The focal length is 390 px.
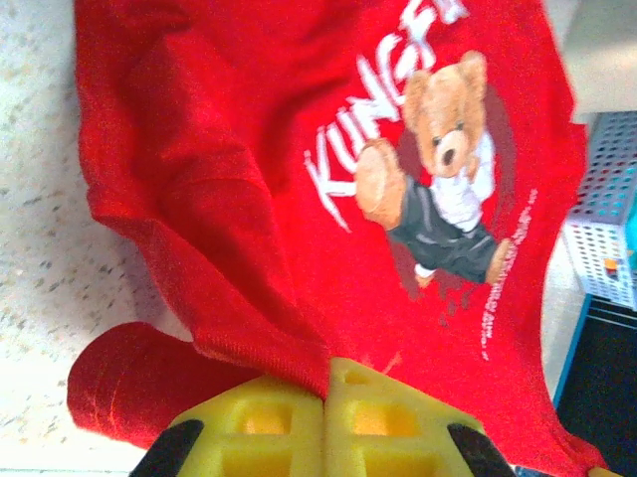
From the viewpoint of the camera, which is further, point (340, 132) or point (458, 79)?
point (458, 79)

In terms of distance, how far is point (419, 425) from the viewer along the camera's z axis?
6.3 centimetres

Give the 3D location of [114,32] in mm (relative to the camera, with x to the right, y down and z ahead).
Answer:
(-90, -91, 169)

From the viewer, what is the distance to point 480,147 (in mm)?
391

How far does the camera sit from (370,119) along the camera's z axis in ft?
0.932

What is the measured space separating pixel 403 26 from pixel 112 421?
30.6 centimetres

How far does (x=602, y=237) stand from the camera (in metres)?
0.539

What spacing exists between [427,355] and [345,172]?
0.206 meters

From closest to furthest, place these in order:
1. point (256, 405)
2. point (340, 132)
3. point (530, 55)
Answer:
point (256, 405)
point (340, 132)
point (530, 55)

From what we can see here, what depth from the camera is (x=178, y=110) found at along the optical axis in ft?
0.546

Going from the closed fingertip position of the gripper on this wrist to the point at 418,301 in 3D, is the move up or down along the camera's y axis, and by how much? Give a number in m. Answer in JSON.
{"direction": "down", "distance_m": 0.025}

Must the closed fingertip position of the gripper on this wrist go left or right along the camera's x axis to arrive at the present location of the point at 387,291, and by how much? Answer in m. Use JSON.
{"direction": "right", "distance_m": 0.057}

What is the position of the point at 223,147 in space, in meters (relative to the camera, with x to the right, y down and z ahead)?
(-0.041, -0.039, 0.168)

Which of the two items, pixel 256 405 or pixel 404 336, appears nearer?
pixel 256 405

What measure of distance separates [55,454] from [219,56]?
21.4 centimetres

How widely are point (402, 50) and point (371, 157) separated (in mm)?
87

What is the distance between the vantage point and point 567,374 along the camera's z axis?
2.490ft

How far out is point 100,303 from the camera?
0.187 m

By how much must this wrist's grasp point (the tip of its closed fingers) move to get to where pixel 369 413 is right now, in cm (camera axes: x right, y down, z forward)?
(0.8, -0.2, -2.3)

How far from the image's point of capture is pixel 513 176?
44.8 centimetres

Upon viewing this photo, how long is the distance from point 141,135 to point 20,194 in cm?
5.5

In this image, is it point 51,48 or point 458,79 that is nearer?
point 51,48

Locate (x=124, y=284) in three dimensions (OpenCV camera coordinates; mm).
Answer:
(-97, 23, 193)

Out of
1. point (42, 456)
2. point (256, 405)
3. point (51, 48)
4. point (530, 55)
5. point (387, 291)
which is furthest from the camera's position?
point (530, 55)

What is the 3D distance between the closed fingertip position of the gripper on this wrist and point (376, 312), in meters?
0.232

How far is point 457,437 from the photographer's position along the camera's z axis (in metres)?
0.058

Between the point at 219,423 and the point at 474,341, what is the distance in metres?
0.425
